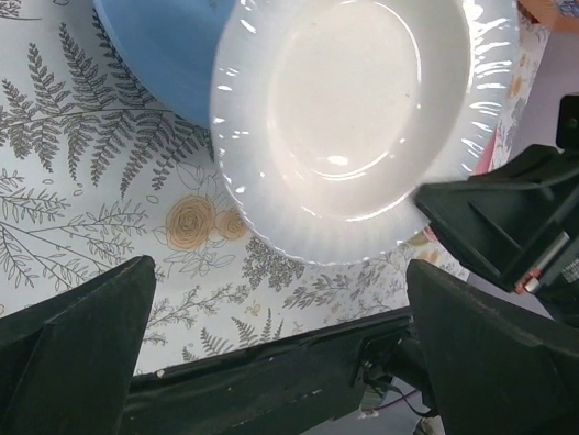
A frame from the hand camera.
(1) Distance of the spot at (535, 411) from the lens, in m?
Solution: Approximately 0.074 m.
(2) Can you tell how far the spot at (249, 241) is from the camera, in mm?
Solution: Approximately 344 mm.
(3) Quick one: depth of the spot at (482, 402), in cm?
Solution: Approximately 9.4 cm.
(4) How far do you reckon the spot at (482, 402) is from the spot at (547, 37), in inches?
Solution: Approximately 31.8 in.
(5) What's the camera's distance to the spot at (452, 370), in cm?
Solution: Approximately 11.1 cm.
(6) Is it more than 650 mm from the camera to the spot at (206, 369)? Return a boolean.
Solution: False
